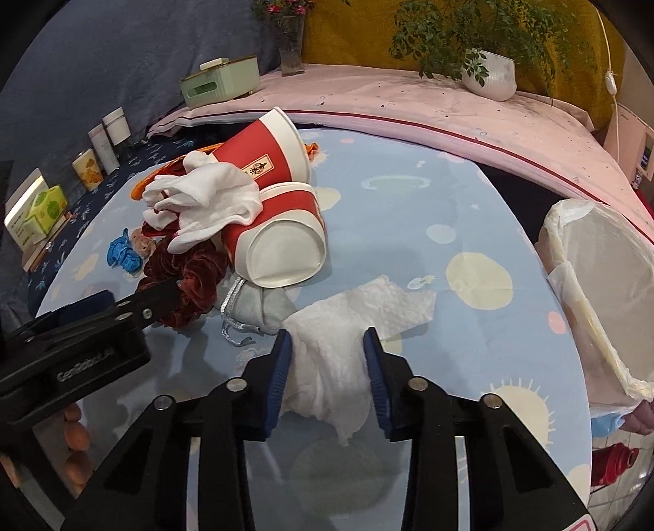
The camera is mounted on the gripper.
Prompt: Depth estimate for pixel [146, 232], please.
Response: 18.3 cm

Prompt: Does the gap between the lens and pixel [141, 248] exceed 40 cm? (Y/N)
Response: N

Prompt: What's the depth of pixel [306, 374] in this frame?
Response: 11.3 cm

Prompt: Distance of pixel [198, 333] from the lens?
Response: 15.6 cm

Prompt: Would you say pixel [223, 163] or pixel [335, 137] is farther from the camera?
Response: Pixel [335, 137]

Prompt: Please determine how far apart pixel [335, 137] and pixel [146, 232] are.
Response: 27.8 cm

Prompt: Tell me how far it is between pixel [306, 374] and pixel [198, 333].
Response: 9.0 cm

